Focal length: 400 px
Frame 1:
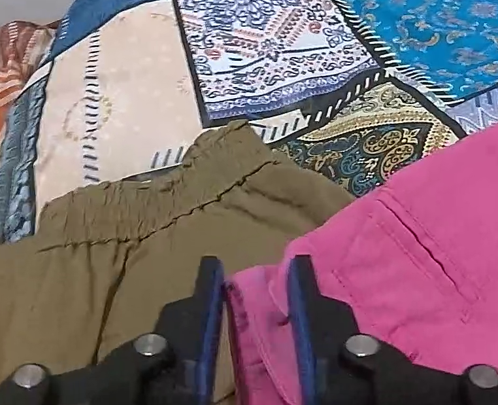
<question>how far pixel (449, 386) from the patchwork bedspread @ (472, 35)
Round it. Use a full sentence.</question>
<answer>From pixel (449, 386) to the patchwork bedspread @ (472, 35) it is 33 cm.</answer>
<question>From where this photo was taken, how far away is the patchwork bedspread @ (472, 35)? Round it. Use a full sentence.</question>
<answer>The patchwork bedspread @ (472, 35) has a depth from the camera of 29 cm.</answer>
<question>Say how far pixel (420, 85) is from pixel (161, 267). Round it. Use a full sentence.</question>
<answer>In the real scene, pixel (420, 85) and pixel (161, 267) are separated by 22 cm, point to point.</answer>
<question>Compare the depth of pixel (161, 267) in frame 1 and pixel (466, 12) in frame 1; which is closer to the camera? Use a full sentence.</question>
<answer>Looking at pixel (161, 267) in frame 1 and pixel (466, 12) in frame 1, the camera sits closer to pixel (161, 267) in frame 1.</answer>
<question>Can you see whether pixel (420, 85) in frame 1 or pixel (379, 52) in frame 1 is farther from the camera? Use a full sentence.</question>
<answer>Of pixel (420, 85) in frame 1 and pixel (379, 52) in frame 1, the one with the larger depth is pixel (379, 52) in frame 1.</answer>
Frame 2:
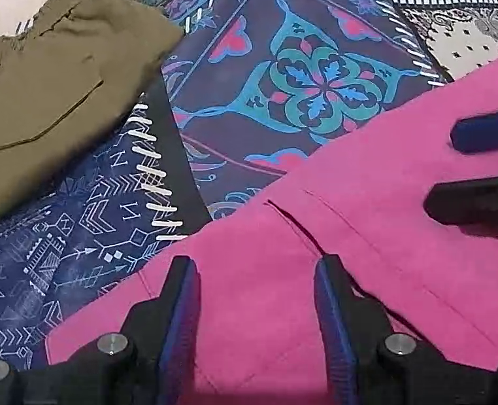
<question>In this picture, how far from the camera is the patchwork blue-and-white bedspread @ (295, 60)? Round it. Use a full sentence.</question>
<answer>The patchwork blue-and-white bedspread @ (295, 60) sits 24 cm from the camera.</answer>
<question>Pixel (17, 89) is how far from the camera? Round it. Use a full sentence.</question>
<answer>In this image, the depth of pixel (17, 89) is roughly 26 cm.</answer>
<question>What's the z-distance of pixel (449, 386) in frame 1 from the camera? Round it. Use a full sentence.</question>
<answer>The picture puts pixel (449, 386) in frame 1 at a depth of 7 cm.</answer>
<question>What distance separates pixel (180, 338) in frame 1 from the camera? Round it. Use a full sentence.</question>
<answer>The range from the camera to pixel (180, 338) in frame 1 is 9 cm.</answer>
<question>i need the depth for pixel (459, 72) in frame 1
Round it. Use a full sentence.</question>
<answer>Pixel (459, 72) in frame 1 lies at roughly 27 cm from the camera.</answer>
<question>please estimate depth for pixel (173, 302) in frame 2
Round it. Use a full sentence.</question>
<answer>Seen from the camera, pixel (173, 302) in frame 2 lies at a depth of 10 cm.</answer>
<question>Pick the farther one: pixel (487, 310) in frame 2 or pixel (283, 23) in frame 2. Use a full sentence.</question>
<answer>Depth comparison of pixel (487, 310) in frame 2 and pixel (283, 23) in frame 2: the farther is pixel (283, 23) in frame 2.</answer>
